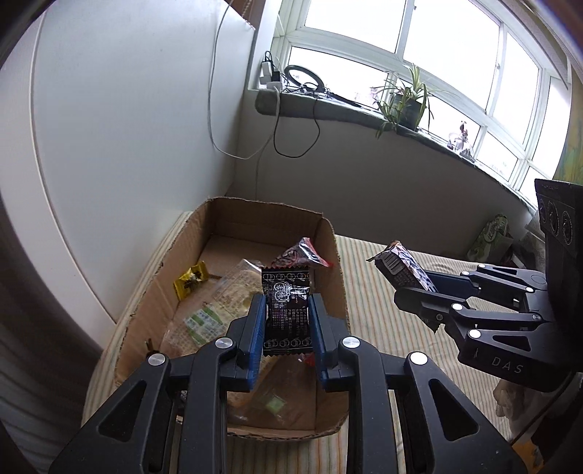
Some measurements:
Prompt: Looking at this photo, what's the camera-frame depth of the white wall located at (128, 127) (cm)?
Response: 16.1 cm

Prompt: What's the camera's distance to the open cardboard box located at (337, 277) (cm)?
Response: 21.9 cm

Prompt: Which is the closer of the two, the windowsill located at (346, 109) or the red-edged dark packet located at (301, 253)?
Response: the red-edged dark packet

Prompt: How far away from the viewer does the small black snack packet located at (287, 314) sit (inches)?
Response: 4.4 in

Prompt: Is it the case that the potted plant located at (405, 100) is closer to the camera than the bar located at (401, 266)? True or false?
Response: false

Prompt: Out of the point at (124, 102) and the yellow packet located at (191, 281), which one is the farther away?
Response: the yellow packet located at (191, 281)

